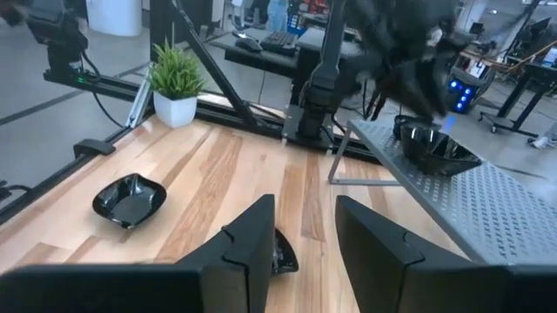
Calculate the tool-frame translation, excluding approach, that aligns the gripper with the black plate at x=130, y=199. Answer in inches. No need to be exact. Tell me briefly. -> You'd move 9 in left and 6 in down.
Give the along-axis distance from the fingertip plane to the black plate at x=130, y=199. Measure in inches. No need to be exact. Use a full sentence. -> Along where the gripper points, the separation between its tips and the black plate at x=130, y=199 is 10 in.
